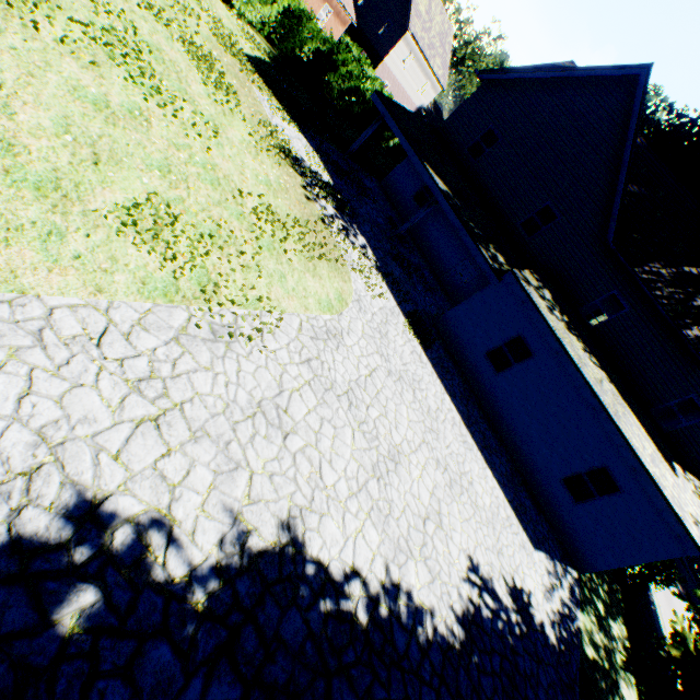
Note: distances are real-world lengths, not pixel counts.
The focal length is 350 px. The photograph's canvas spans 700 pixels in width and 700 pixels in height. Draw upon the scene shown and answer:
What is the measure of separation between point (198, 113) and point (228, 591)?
10.1 meters

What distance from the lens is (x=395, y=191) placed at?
2053cm

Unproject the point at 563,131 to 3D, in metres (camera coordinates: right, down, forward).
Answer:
(9.70, -9.90, 15.88)

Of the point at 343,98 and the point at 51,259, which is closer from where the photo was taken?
the point at 51,259

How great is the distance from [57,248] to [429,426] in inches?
323

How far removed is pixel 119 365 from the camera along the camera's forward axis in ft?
13.5

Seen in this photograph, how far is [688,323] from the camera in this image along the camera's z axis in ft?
46.0

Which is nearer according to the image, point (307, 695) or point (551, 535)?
point (307, 695)

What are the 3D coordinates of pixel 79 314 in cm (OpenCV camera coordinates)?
(-316, -41, 409)

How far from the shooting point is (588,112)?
604 inches

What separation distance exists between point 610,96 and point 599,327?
9809 mm

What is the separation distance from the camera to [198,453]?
4285 millimetres

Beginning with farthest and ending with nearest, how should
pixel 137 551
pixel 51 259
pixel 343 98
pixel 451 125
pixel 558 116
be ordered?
pixel 343 98, pixel 451 125, pixel 558 116, pixel 51 259, pixel 137 551

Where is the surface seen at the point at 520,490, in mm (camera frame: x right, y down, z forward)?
(5698, 4709, 11727)

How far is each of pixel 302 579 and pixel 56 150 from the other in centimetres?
683

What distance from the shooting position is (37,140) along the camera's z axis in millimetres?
4879

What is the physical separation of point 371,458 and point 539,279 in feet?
38.3

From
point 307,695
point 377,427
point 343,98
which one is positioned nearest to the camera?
point 307,695

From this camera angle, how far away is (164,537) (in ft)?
11.7

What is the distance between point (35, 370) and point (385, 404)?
622 centimetres

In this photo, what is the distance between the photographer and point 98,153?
5594 mm

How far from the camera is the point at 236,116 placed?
1033cm

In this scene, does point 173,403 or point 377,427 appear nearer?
point 173,403
